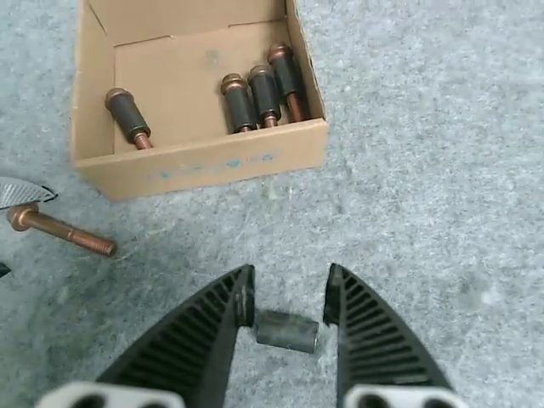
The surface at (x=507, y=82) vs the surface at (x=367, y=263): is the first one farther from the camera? Yes
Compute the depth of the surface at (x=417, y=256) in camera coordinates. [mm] In camera coordinates, the surface at (x=417, y=256) has a depth of 243 millimetres.
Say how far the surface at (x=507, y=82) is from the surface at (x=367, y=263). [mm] The 3D distance between the surface at (x=507, y=82) and the surface at (x=367, y=263) comes to 184 millimetres.
